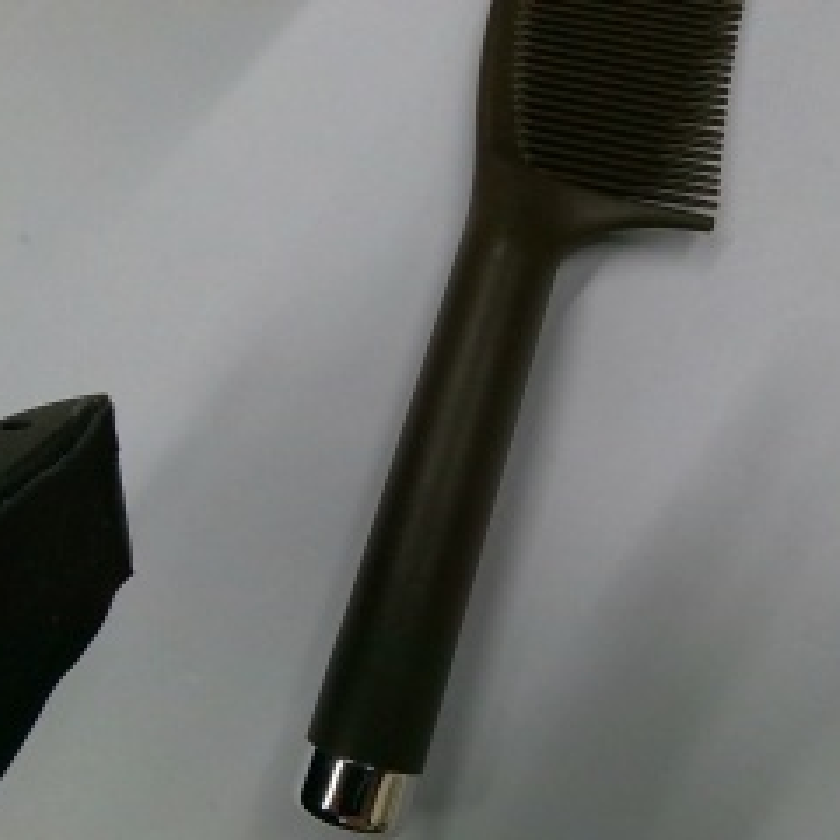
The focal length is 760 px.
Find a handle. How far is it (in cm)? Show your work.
Position in the image: (411, 593)
Endpoints: (362, 764), (508, 220)
Size in pixels = √((508 − 362)² + (764 − 220)²) = 563 px
Real size ≈ 9.4 cm
Distance = focal length × real size / size in pixels = 760 × 9.4 / 563 = 12.7 cm
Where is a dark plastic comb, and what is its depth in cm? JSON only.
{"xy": [607, 71], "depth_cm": 15.1}
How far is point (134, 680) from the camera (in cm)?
13.9
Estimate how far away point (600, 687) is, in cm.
12.7
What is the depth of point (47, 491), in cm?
7.5
